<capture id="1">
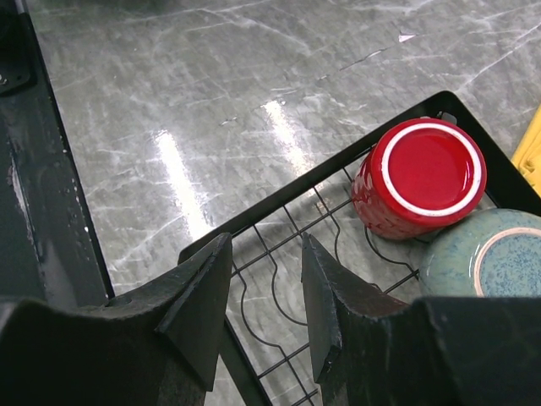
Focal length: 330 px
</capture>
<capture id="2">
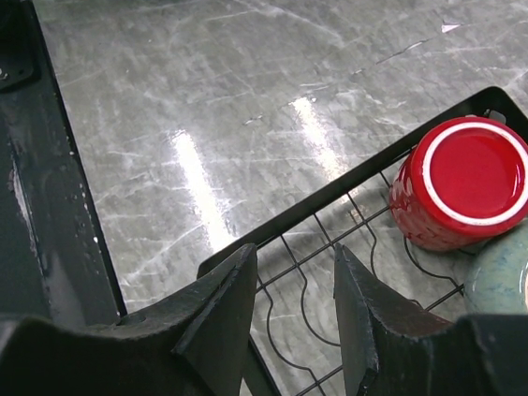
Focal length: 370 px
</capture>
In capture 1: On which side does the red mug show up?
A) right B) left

A

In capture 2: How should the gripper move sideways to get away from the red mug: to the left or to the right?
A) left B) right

A

